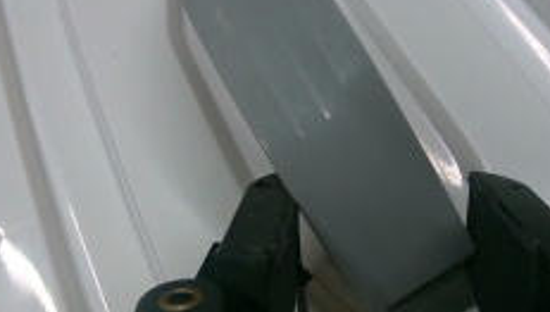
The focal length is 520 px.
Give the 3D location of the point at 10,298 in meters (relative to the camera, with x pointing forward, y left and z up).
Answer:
(0.175, 0.084, -0.046)

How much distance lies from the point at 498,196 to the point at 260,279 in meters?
0.043

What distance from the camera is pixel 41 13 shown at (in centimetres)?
23.8

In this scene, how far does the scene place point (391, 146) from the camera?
3.55 inches

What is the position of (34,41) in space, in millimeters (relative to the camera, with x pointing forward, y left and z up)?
(232, 99, 47)

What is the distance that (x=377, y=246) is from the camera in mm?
88

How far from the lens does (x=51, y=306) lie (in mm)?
172

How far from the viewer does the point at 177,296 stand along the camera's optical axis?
70mm

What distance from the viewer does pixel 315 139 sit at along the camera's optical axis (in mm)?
91

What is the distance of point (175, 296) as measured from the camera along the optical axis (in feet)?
0.230

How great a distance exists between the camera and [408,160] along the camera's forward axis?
0.090 meters

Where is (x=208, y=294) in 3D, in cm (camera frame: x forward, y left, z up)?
(6.9, 0.9, -1.8)

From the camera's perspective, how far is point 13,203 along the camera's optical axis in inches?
7.53
